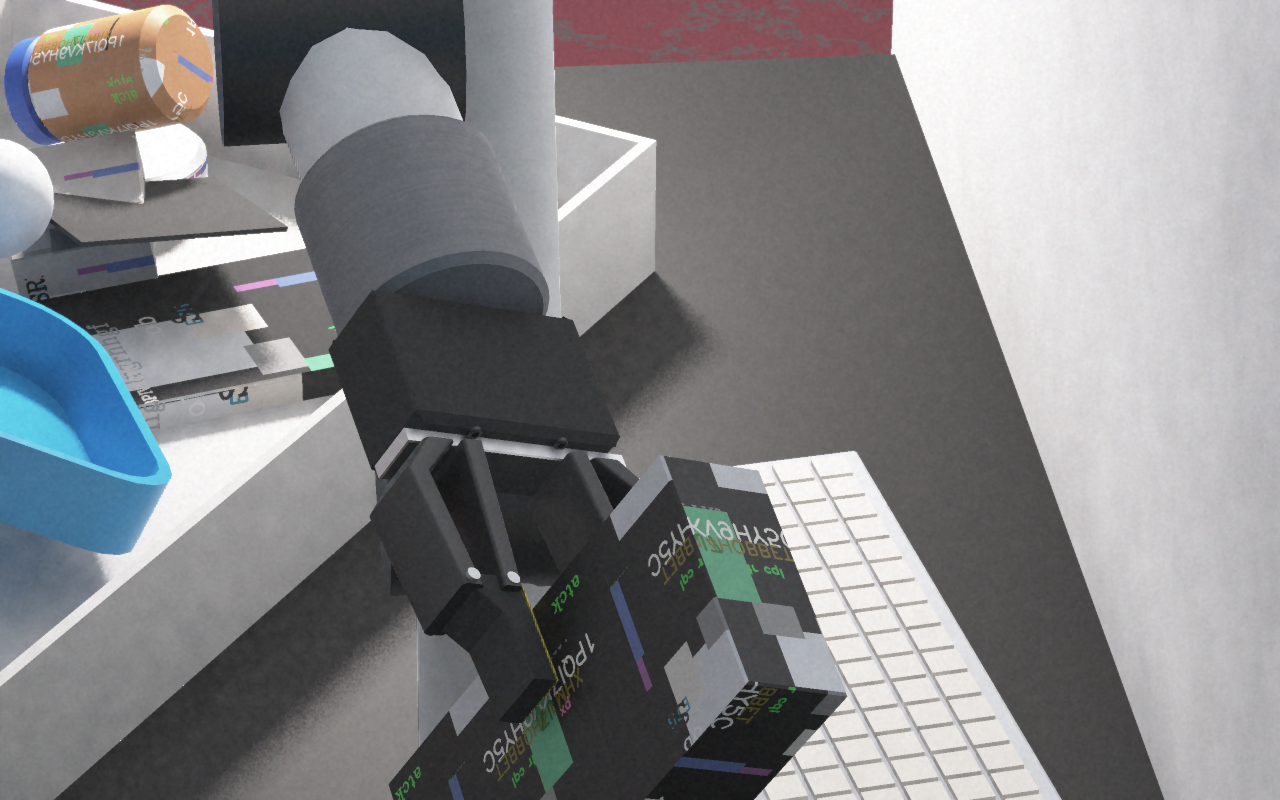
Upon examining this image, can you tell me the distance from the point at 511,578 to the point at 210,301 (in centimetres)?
86.0

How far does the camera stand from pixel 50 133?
7.439 ft

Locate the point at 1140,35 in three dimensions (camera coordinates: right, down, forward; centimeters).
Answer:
(20.9, -15.3, 184.5)

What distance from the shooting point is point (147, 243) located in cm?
218.5

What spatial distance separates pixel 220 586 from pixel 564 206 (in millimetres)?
324

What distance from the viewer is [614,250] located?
2.222 m

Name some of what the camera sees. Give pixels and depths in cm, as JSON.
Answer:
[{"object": "jar", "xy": [109, 76], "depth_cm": 222.4}]

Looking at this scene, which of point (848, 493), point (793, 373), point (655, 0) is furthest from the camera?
point (655, 0)

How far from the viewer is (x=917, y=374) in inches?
85.84

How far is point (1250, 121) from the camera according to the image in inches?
65.28

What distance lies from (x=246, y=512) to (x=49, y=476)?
3.47 inches

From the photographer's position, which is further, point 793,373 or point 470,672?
point 793,373

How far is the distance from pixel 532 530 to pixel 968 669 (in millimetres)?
328

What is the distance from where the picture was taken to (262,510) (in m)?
1.960

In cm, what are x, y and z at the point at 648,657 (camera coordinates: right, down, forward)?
(0.3, 7.7, 131.8)

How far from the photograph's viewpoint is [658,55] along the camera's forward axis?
160.75 inches

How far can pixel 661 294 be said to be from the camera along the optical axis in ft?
7.381

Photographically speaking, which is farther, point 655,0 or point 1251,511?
point 655,0
